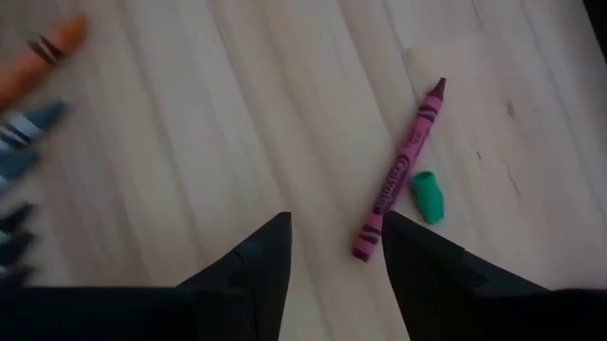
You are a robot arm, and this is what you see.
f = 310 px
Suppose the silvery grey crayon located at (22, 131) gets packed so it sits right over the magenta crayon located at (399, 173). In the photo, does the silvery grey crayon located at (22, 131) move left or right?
right

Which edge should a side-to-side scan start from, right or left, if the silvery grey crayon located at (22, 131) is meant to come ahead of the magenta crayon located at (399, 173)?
left

